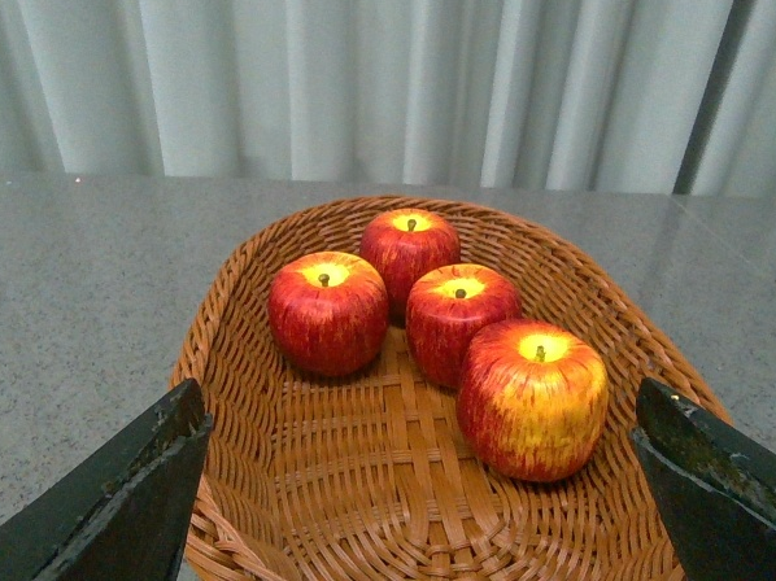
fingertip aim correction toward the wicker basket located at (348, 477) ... left 0.6 inches; down 5.4 inches
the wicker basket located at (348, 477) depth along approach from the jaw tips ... 3.5 inches
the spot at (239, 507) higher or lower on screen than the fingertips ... lower
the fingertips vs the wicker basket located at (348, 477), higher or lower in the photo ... higher
